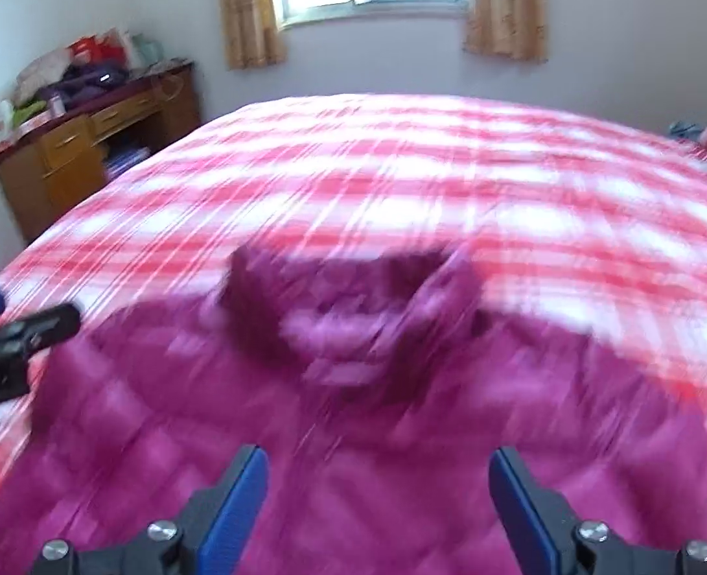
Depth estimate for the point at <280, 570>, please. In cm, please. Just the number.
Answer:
14.3
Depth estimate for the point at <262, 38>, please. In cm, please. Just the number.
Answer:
169.6
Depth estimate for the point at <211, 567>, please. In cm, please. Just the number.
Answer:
6.3
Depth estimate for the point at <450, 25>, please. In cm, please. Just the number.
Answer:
150.3
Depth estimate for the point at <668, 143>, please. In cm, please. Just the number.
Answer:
75.3
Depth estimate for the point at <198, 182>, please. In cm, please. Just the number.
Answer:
60.7
